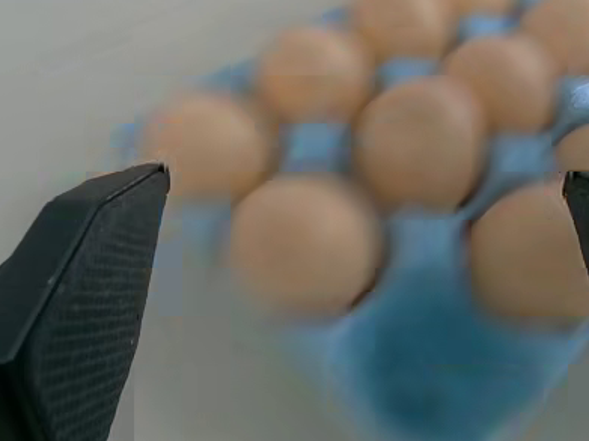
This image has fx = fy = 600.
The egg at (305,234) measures 4.0 cm across.
